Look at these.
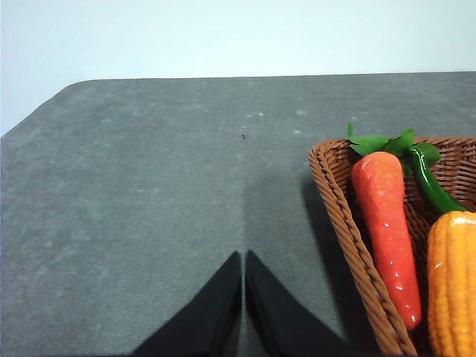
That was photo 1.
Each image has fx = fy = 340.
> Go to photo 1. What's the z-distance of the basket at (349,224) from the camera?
I'd estimate 22.2 cm.
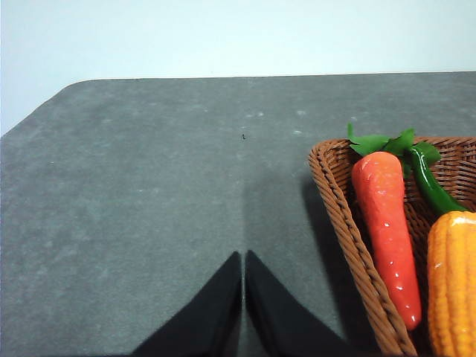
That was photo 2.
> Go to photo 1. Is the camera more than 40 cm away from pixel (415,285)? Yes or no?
no
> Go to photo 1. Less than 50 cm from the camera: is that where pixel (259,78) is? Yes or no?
no
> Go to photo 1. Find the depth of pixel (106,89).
Depth: 67.3 cm.
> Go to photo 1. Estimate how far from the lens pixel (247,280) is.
I'd say 10.4 cm.
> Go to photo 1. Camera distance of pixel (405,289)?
About 21.8 cm.
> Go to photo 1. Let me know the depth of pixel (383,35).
Pixel (383,35) sits about 69.1 cm away.
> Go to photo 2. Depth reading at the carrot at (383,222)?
Depth: 25.1 cm.
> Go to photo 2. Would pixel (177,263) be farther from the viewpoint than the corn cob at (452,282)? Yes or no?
yes
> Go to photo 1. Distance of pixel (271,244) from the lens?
The depth is 30.0 cm.
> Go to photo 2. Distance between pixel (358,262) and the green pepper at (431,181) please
About 14.4 cm, straight-line.
